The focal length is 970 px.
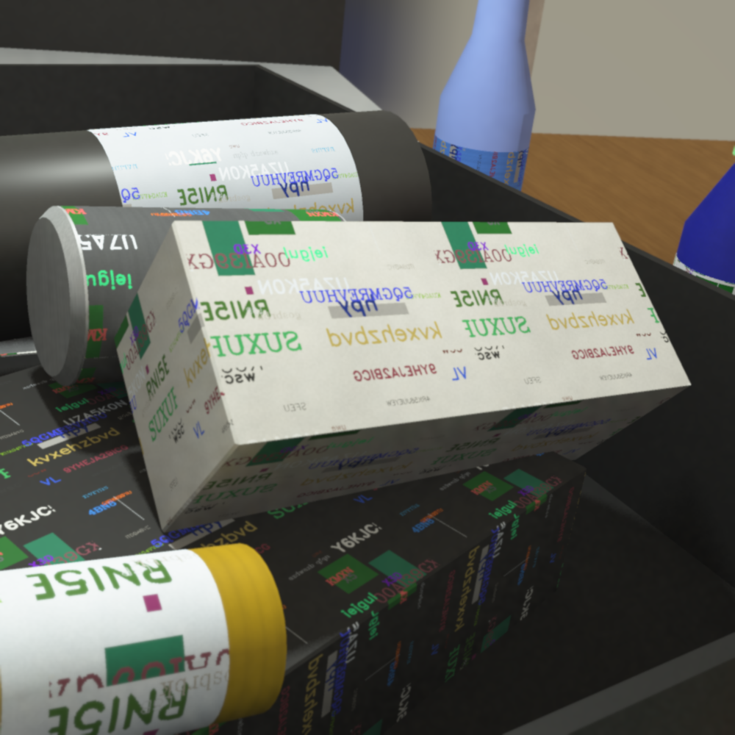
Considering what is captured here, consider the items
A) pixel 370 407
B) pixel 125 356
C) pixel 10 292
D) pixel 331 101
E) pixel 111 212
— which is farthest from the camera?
pixel 331 101

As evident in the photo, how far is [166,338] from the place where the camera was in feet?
0.959

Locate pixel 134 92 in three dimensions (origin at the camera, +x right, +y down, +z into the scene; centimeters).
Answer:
(-16.5, -19.5, 68.9)

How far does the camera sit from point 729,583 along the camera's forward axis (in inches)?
16.41

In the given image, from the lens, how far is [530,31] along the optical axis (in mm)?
2972

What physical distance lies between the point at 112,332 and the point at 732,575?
10.88 inches

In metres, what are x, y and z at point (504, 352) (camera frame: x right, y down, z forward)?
(0.045, -0.005, 0.318)

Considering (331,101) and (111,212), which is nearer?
(111,212)

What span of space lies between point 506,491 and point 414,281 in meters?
0.088

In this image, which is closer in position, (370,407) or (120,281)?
(370,407)

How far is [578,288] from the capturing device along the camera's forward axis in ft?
1.153

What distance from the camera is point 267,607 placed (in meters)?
0.228

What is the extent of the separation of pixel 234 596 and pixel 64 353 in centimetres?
15.0

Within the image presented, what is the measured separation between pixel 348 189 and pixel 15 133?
0.314m

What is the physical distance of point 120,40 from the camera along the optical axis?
1.317m

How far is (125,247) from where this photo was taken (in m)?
0.340

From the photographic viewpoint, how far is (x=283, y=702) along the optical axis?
266mm
